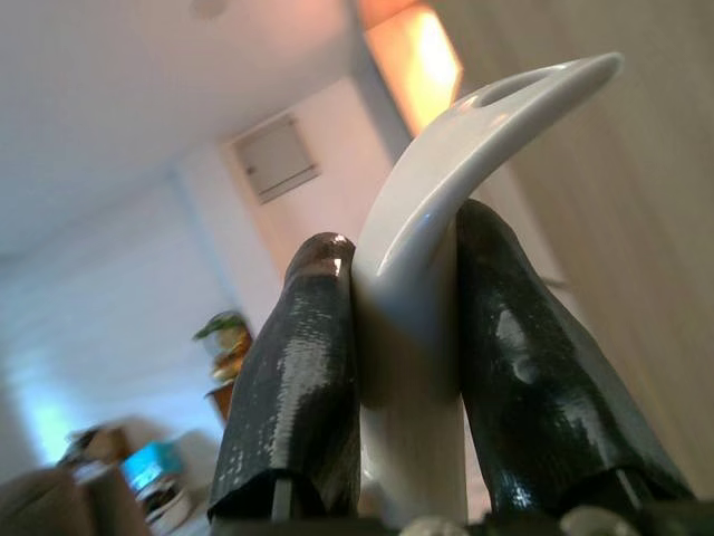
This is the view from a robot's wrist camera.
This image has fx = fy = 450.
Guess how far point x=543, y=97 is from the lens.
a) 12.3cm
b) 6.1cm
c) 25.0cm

b

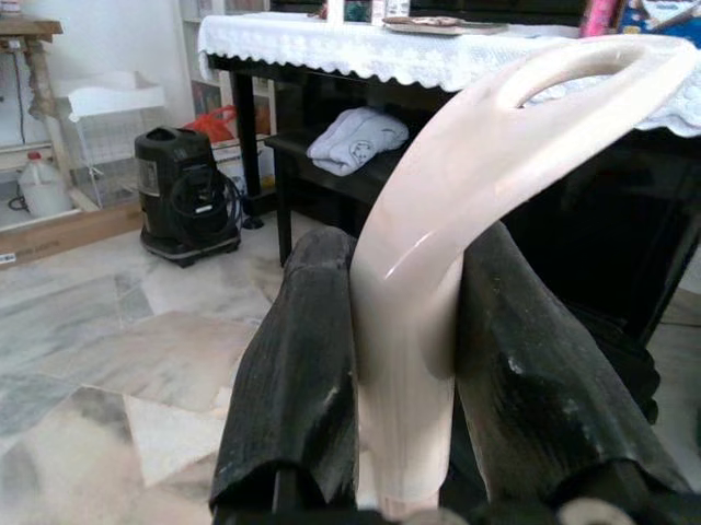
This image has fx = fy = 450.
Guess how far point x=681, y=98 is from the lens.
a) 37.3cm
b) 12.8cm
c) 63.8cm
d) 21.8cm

c

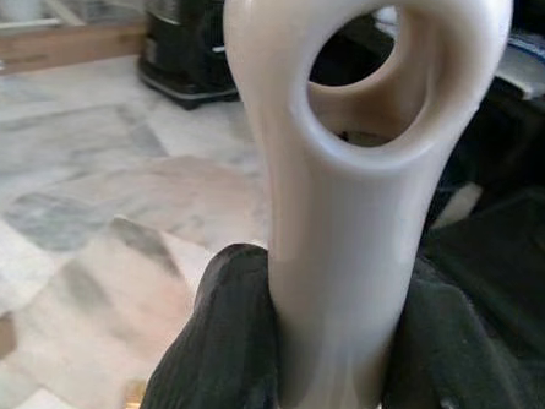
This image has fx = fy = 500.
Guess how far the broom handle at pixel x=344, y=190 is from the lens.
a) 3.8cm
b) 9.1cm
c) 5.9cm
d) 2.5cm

c

